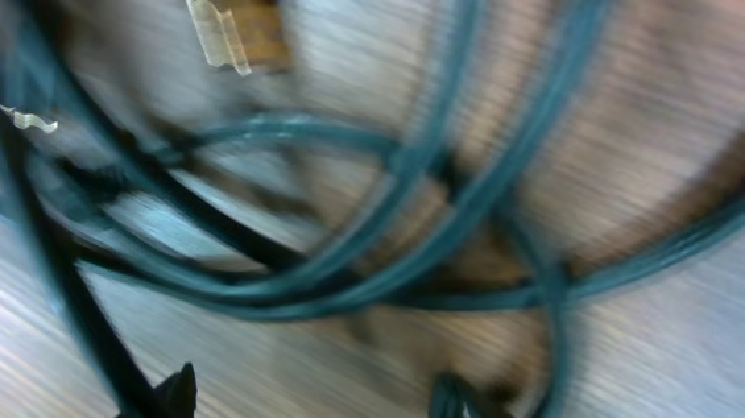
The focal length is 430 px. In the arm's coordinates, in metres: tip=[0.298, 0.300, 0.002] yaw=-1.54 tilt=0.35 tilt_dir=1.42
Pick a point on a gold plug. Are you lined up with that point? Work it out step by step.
Gold plug: at (236, 24)
Going straight down, the gripper lands at: (338, 355)
Offset right in the picture ≈ -0.023 m
Offset up in the picture ≈ 0.076 m
Picture right, in the arm's axes = (cos(yaw), sin(yaw)) = (cos(-1.54), sin(-1.54)) = (0.031, -1.000)
Picture up, in the arm's axes = (-sin(yaw), cos(yaw)) = (1.000, 0.031)
Move = offset right × picture right + offset up × picture up = -0.023 × (0.031, -1.000) + 0.076 × (1.000, 0.031) = (0.075, 0.025) m
Target = tip + move = (0.298, 0.300) + (0.075, 0.025) = (0.373, 0.325) m
Distance to move = √(0.075² + 0.025²) = 0.079 m
Lined up (within 0.02 m)? 0.079 ≥ 0.02, so no
